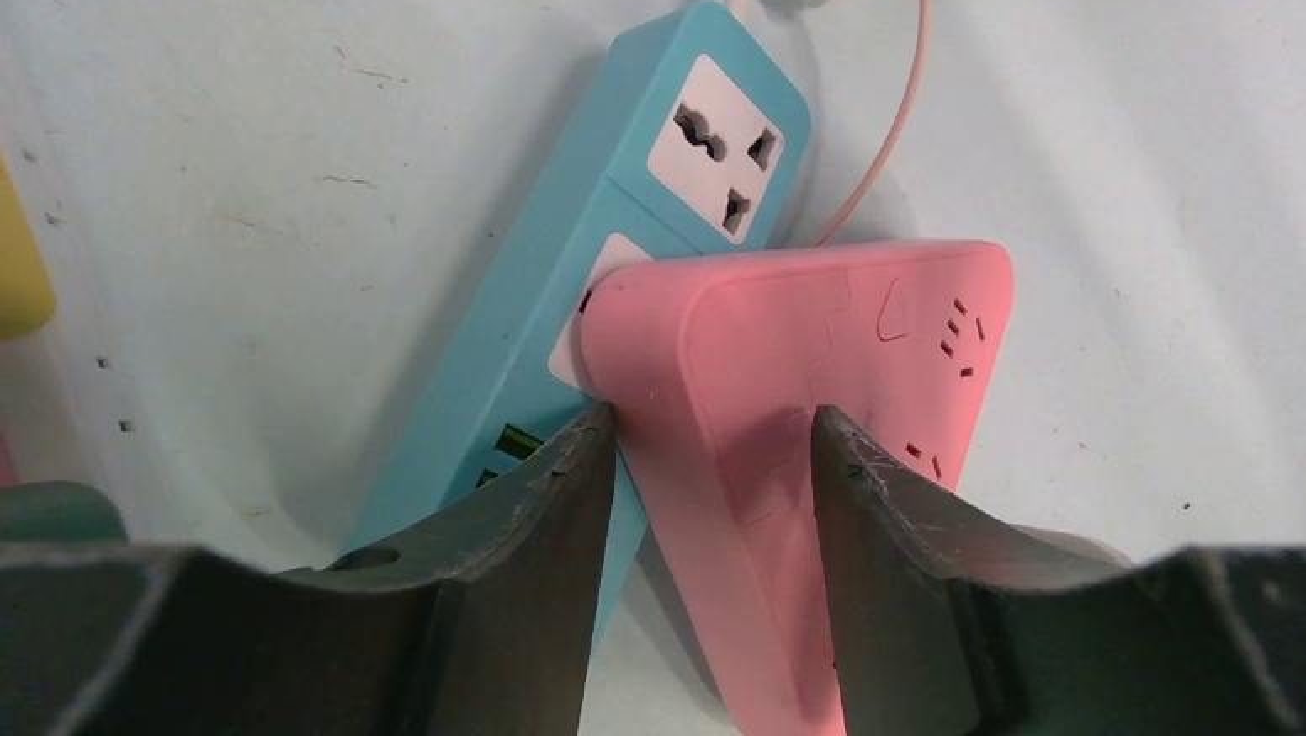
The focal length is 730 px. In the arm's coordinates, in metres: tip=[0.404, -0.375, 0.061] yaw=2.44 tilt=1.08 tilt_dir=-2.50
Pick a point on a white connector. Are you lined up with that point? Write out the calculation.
White connector: pixel (716, 154)
Going straight down, the gripper lands at: (711, 425)
Gap right in the image ≈ 0.005 m
Gap up in the image ≈ 0.064 m
Image right, in the arm's axes = (cos(yaw), sin(yaw)) = (cos(2.44), sin(2.44)) = (-0.764, 0.645)
Image up, in the arm's axes = (-sin(yaw), cos(yaw)) = (-0.645, -0.764)
Move = gap right × image right + gap up × image up = 0.005 × (-0.764, 0.645) + 0.064 × (-0.645, -0.764) = (-0.045, -0.046) m
New position = tip + move = (0.404, -0.375) + (-0.045, -0.046) = (0.359, -0.421) m
Length of the move = √((-0.045)² + (-0.046)²) = 0.064 m
Lined up (within 0.02 m)? 0.064 ≥ 0.02, so no
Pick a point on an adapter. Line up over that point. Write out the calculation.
Adapter: pixel (667, 179)
Going straight down, the gripper lands at: (711, 425)
Gap right in the image ≈ -0.010 m
Gap up in the image ≈ 0.053 m
Image right, in the arm's axes = (cos(yaw), sin(yaw)) = (cos(2.44), sin(2.44)) = (-0.764, 0.645)
Image up, in the arm's axes = (-sin(yaw), cos(yaw)) = (-0.645, -0.764)
Move = gap right × image right + gap up × image up = -0.010 × (-0.764, 0.645) + 0.053 × (-0.645, -0.764) = (-0.027, -0.047) m
New position = tip + move = (0.404, -0.375) + (-0.027, -0.047) = (0.377, -0.422) m
Length of the move = √((-0.027)² + (-0.047)²) = 0.054 m
Already lined up (within 0.02 m)? 0.054 ≥ 0.02, so no
